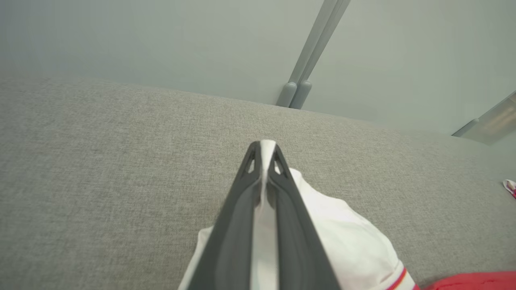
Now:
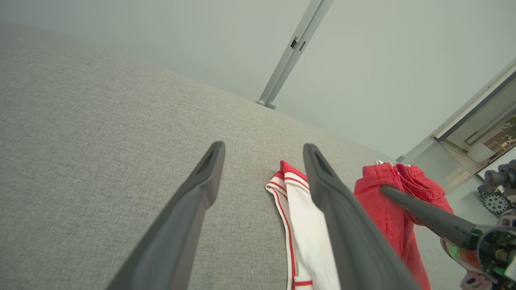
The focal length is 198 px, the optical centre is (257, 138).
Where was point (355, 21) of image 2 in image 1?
out of view
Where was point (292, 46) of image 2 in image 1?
out of view
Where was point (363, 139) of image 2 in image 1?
[421, 103]
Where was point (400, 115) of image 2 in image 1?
[475, 66]
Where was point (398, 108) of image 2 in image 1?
[475, 56]
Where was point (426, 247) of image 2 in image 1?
out of view
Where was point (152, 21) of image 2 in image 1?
out of view
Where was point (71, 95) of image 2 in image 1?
out of view
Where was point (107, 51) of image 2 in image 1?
out of view
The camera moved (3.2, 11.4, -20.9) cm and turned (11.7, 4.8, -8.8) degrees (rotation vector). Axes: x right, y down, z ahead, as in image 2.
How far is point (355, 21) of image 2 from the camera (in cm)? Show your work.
In image 1: out of view, so can't triangulate
Depth by eye ≈ 65.7 cm
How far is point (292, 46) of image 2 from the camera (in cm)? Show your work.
In image 1: out of view, so can't triangulate
Depth by eye ≈ 67.6 cm
